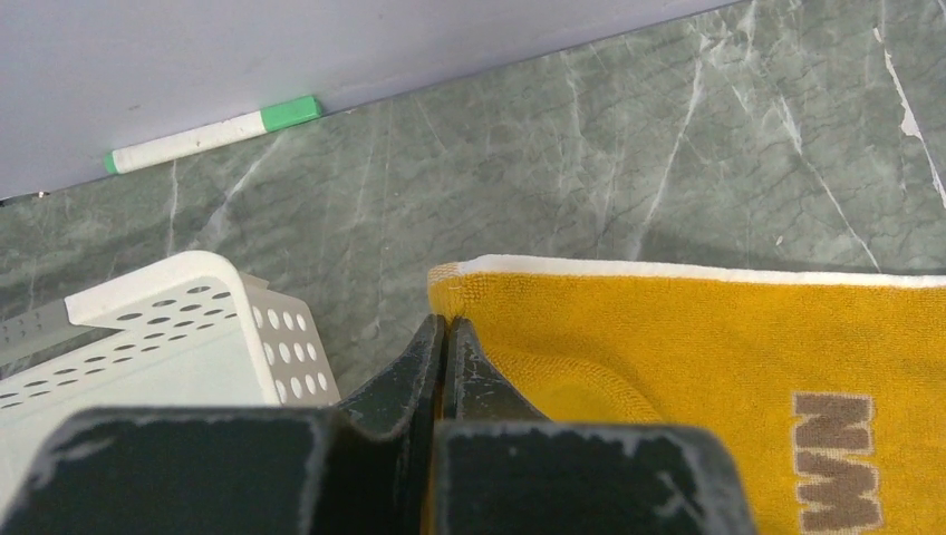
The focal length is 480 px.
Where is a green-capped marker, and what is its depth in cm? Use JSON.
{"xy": [212, 136], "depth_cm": 26.2}
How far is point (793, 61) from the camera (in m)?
0.253
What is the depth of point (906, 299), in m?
0.228
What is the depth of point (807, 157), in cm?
24.6
